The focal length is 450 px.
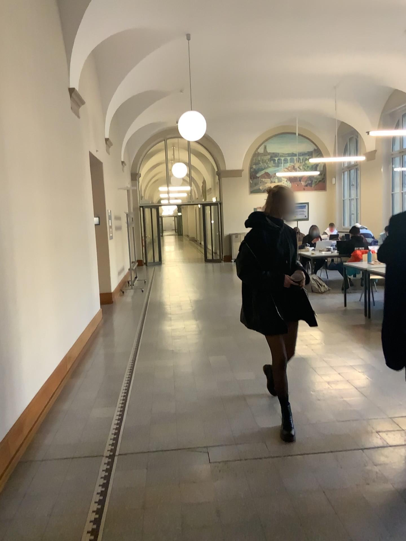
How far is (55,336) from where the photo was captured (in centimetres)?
423

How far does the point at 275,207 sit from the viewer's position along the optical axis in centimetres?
332

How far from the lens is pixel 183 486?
261cm

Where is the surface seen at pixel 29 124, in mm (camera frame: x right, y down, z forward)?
(-1425, -1156, 3719)

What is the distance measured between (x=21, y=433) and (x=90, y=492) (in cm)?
69

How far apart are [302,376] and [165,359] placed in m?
1.50

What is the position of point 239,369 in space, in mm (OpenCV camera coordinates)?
(371, 1060, 4531)

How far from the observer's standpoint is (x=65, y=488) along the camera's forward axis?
8.62ft

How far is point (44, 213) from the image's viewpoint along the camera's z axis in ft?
13.3

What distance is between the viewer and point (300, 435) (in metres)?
3.14

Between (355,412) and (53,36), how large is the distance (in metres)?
4.54

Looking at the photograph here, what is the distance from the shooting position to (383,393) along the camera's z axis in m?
3.80

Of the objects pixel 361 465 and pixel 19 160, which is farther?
pixel 19 160

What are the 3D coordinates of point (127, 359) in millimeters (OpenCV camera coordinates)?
(-827, 1042, 4949)

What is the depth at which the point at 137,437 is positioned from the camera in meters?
3.20

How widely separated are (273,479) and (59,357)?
99.8 inches

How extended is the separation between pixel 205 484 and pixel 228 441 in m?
0.50

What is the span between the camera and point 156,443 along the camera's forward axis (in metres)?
3.10

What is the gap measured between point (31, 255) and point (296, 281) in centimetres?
207
